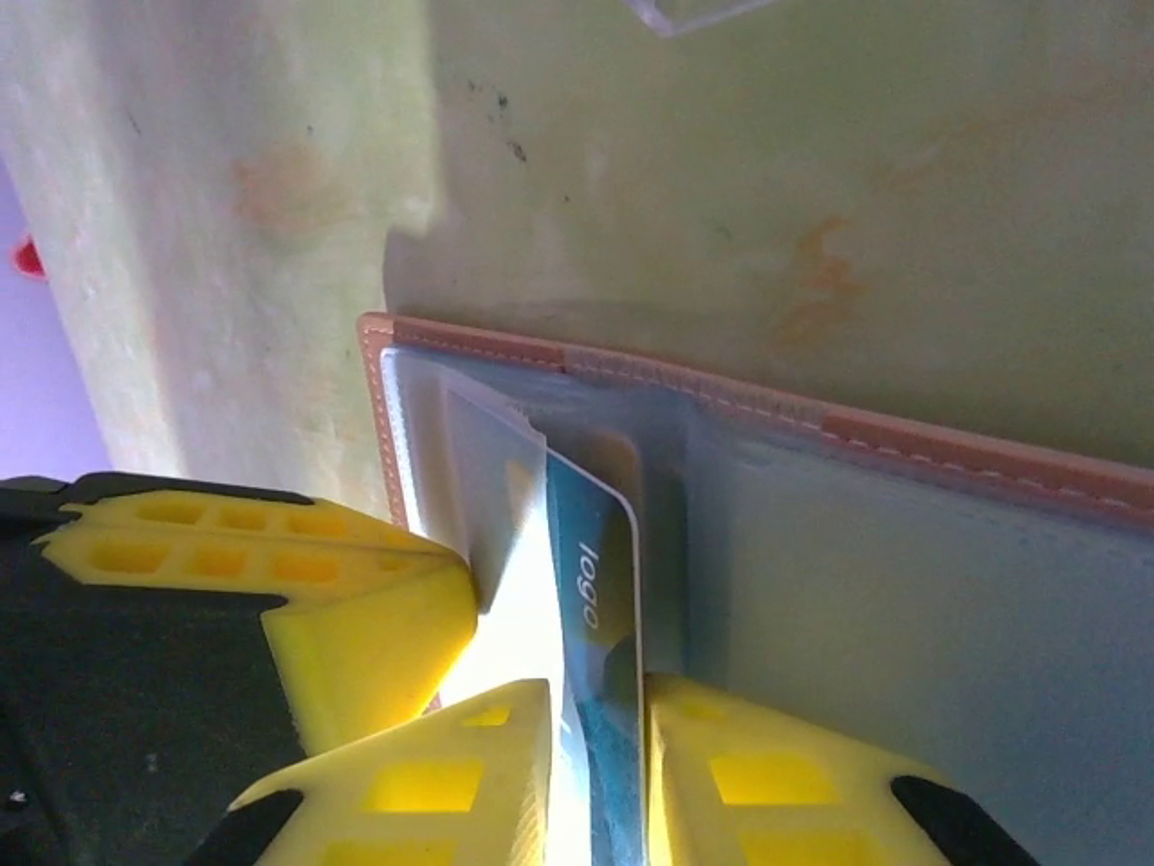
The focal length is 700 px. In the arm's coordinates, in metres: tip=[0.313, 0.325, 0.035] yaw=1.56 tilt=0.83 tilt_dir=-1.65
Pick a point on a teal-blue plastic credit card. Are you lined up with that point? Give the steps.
Teal-blue plastic credit card: pixel (595, 569)
Going straight down, the gripper lands at: (611, 698)
Error right in the picture ~ -0.003 m
Error up in the picture ~ 0.018 m
Picture right, in the arm's axes = (cos(yaw), sin(yaw)) = (cos(1.56), sin(1.56)) = (0.011, 1.000)
Picture up, in the arm's axes = (-sin(yaw), cos(yaw)) = (-1.000, 0.011)
Move = error right * picture right + error up * picture up = -0.003 * (0.011, 1.000) + 0.018 * (-1.000, 0.011) = (-0.018, -0.003) m
Target = tip + move = (0.313, 0.325) + (-0.018, -0.003) = (0.295, 0.322) m
Length of the move = sqrt((-0.018)**2 + (-0.003)**2) = 0.018 m
Lined up (within 0.02 m)? 0.018 < 0.02, so yes
